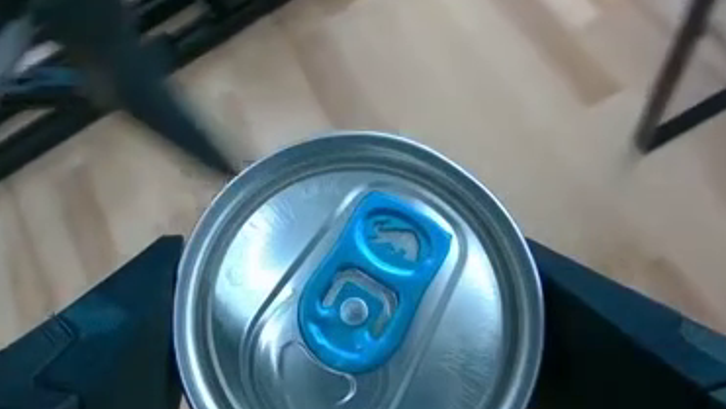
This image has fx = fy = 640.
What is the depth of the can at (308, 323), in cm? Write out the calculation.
True span ~ 5.0 cm
Opposite edges: (175, 323), (543, 323)
Span in the image = 543 - 175 = 368 px
Depth = focal length * true span / span in the image = 640 * 5.0 / 368 = 8.7 cm
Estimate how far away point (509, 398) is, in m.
0.084
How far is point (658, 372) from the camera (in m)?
0.067
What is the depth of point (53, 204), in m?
0.509
